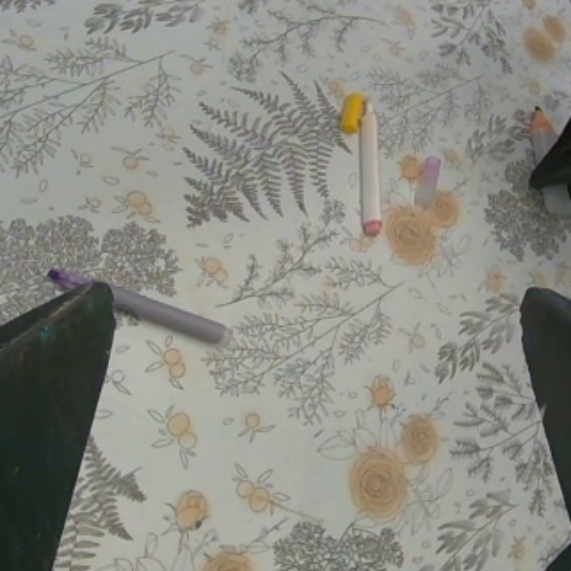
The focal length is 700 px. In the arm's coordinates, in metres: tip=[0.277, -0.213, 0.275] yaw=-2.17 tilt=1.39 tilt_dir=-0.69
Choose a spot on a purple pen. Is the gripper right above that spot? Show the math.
Purple pen: pixel (160, 313)
Spot straight below the gripper: (76, 464)
Error right in the image ~ 0.030 m
Error up in the image ~ 0.082 m
Image right, in the arm's axes = (cos(yaw), sin(yaw)) = (cos(-2.17), sin(-2.17)) = (-0.564, -0.826)
Image up, in the arm's axes = (-sin(yaw), cos(yaw)) = (0.826, -0.564)
Move = error right * image right + error up * image up = 0.030 * (-0.564, -0.826) + 0.082 * (0.826, -0.564) = (0.051, -0.071) m
Goal = tip + move = (0.277, -0.213) + (0.051, -0.071) = (0.328, -0.284) m
Length of the move = sqrt(0.051**2 + (-0.071)**2) = 0.087 m
Lined up (within 0.02 m)? 0.087 >= 0.02, so no
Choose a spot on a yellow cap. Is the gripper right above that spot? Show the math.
Yellow cap: pixel (354, 104)
Spot straight below the gripper: (76, 464)
Error right in the image ~ 0.150 m
Error up in the image ~ 0.262 m
Image right, in the arm's axes = (cos(yaw), sin(yaw)) = (cos(-2.17), sin(-2.17)) = (-0.564, -0.826)
Image up, in the arm's axes = (-sin(yaw), cos(yaw)) = (0.826, -0.564)
Move = error right * image right + error up * image up = 0.150 * (-0.564, -0.826) + 0.262 * (0.826, -0.564) = (0.132, -0.272) m
Goal = tip + move = (0.277, -0.213) + (0.132, -0.272) = (0.409, -0.485) m
Length of the move = sqrt(0.132**2 + (-0.272)**2) = 0.302 m
Lined up (within 0.02 m)? 0.302 >= 0.02, so no
